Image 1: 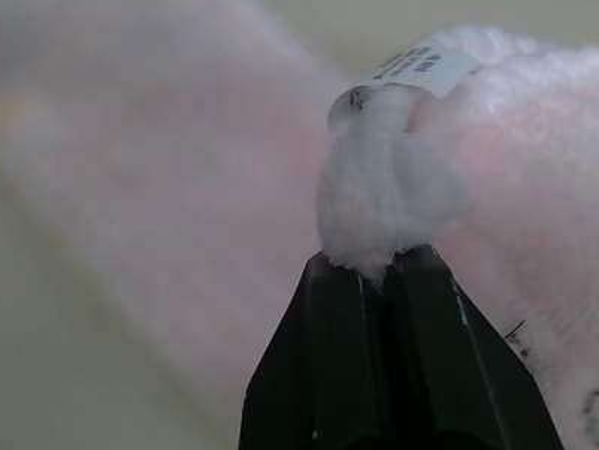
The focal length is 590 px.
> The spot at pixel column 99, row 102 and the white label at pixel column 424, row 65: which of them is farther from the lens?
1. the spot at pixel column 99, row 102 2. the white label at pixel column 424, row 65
1.
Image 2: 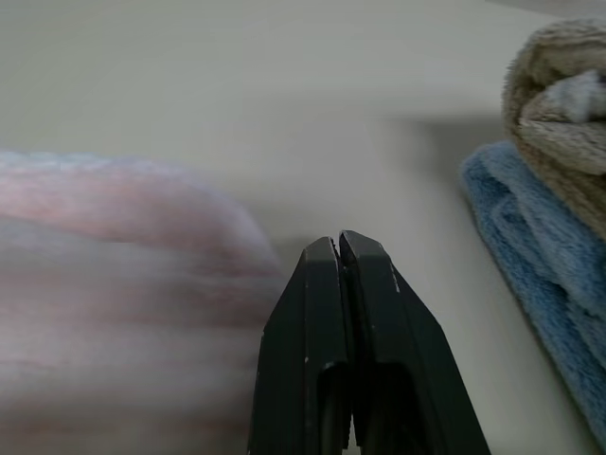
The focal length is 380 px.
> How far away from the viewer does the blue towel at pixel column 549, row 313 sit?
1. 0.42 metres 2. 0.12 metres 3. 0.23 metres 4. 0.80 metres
2.
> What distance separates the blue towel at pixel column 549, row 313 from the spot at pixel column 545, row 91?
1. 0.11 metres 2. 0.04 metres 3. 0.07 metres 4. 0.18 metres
3.
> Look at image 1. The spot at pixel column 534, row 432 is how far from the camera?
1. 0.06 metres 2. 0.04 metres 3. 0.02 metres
1.
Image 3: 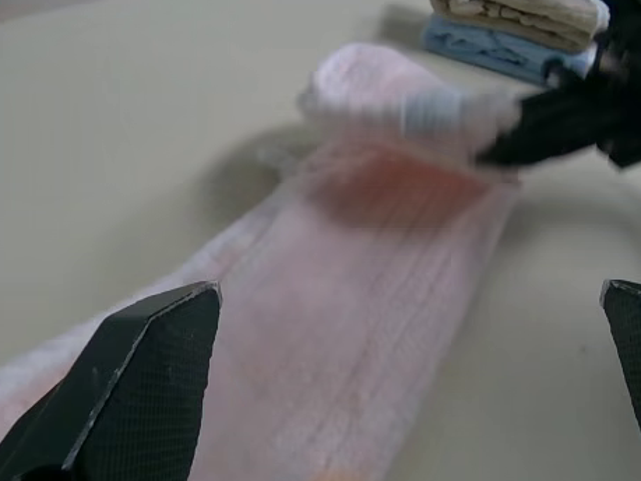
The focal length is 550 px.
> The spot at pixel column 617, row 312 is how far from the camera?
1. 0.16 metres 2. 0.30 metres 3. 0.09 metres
3.
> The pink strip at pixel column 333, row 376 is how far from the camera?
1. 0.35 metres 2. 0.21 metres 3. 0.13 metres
2.
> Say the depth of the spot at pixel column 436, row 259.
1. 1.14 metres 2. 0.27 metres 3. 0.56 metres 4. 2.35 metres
2.
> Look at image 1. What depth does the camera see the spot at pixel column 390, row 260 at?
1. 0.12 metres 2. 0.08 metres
2.
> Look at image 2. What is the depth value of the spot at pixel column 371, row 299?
0.07 metres
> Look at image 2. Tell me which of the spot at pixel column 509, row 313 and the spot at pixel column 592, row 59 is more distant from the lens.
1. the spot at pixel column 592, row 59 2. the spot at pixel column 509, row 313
2.
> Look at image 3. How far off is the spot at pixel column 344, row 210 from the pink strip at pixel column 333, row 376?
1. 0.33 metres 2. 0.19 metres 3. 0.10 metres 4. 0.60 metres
3.
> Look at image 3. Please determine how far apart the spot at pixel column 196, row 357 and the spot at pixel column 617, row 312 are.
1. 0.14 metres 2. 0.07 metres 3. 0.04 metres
2.
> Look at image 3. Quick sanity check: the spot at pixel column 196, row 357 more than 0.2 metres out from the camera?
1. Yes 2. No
2.
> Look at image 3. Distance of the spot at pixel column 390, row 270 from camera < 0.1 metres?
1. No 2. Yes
1.
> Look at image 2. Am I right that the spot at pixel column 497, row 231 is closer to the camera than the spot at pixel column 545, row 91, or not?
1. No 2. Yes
1.
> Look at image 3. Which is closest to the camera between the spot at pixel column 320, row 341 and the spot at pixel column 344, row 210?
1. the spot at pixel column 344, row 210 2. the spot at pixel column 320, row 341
2.
